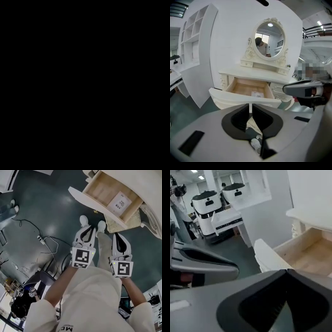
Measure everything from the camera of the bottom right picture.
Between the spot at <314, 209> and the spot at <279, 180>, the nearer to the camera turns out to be the spot at <314, 209>.
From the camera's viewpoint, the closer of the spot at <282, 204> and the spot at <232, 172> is the spot at <282, 204>.
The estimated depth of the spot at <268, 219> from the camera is 109 centimeters.
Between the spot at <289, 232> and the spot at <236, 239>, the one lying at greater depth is the spot at <236, 239>.
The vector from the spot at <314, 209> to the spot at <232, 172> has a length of 442 centimeters.
